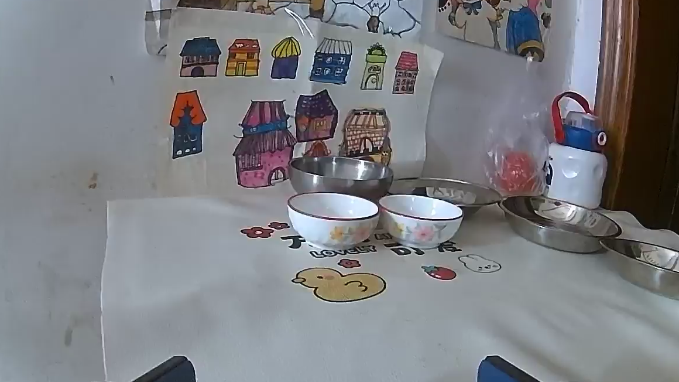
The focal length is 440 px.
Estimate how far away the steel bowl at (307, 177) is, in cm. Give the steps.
Real size ≈ 11.6 cm
Opposite edges: (289, 171), (392, 182)
Apparent size = sqrt((392 - 289)^2 + (182 - 171)^2) = 104 px
Distance = focal length * real size / apparent size = 440 * 11.6 / 104 = 49.1 cm
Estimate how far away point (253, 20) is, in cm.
46.7
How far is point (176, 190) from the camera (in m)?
0.511
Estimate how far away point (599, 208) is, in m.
0.662
